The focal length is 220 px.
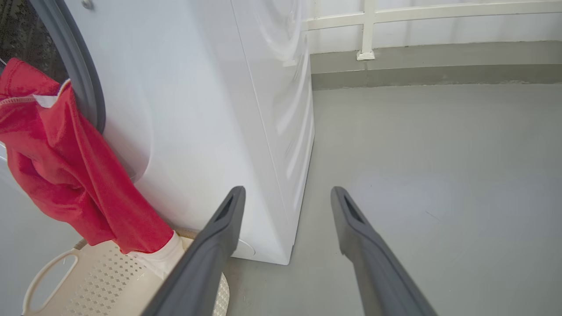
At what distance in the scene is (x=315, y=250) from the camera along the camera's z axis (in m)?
0.41

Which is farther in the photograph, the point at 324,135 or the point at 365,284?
the point at 324,135

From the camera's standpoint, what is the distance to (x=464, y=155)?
511 millimetres

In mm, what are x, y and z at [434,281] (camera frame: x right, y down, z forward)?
(249, 198, 337)

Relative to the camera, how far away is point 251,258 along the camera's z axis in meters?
0.38

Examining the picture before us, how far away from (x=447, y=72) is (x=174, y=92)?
920 millimetres

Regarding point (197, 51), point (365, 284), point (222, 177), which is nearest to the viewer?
point (365, 284)

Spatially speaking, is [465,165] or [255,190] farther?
[465,165]

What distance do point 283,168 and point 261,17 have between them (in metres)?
0.19

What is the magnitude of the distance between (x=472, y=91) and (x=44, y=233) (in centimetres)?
141.4

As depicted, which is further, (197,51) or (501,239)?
(501,239)

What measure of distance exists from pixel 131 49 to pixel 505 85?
1037mm

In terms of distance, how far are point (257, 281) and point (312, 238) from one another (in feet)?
0.43

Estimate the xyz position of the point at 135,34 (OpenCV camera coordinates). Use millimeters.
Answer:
(-97, -84, 139)

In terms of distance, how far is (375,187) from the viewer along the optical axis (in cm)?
49.4

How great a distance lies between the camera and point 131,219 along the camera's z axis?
10.52 inches

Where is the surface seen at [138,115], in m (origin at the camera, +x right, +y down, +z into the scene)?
(-0.140, -0.043, 0.209)

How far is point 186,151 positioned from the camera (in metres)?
0.21

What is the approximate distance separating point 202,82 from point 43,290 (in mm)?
425

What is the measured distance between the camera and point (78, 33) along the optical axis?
16.6 centimetres

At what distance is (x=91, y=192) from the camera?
23.6 cm

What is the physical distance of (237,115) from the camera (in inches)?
6.95

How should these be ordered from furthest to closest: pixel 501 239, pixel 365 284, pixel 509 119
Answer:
pixel 509 119, pixel 501 239, pixel 365 284
